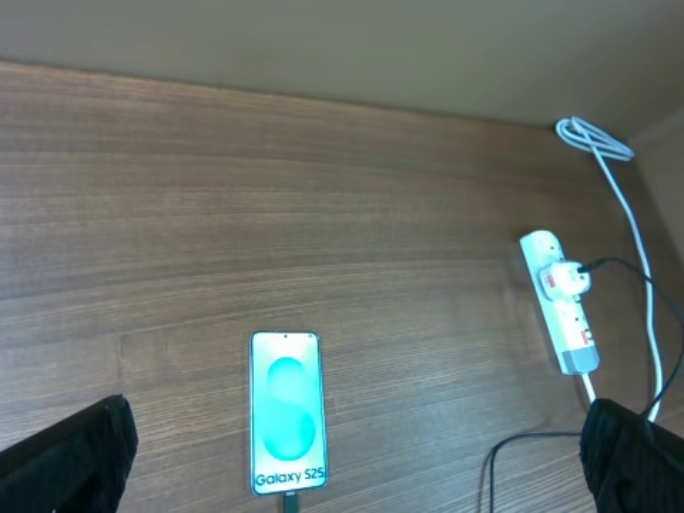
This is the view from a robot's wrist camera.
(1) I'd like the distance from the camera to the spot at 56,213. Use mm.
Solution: Approximately 428 mm.
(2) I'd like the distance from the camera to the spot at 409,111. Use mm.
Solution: Approximately 670 mm.
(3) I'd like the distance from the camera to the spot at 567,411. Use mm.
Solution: Approximately 584 mm.
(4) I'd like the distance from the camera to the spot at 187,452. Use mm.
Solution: Approximately 398 mm.
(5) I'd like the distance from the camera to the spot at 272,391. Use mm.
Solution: Approximately 441 mm.
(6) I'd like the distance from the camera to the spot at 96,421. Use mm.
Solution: Approximately 84 mm.
